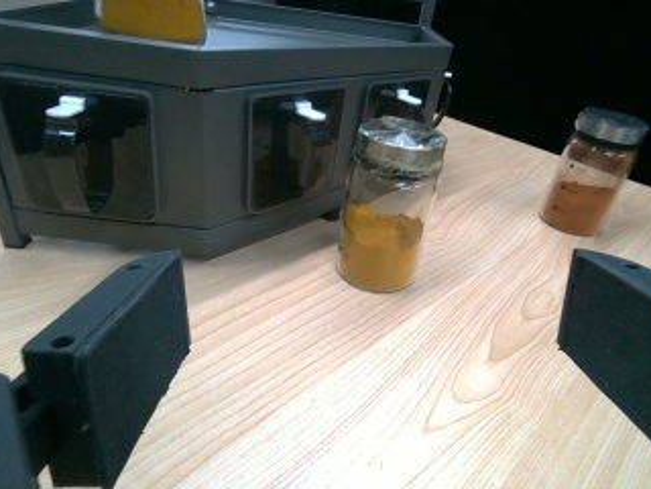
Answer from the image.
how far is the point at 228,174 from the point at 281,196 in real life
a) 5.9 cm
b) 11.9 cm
a
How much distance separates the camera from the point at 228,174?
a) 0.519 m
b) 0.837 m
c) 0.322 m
c
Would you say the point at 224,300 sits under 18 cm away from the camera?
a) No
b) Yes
a
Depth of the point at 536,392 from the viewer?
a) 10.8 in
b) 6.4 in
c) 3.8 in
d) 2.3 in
a
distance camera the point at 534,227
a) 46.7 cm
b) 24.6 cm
a
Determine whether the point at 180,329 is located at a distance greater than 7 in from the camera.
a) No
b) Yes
a
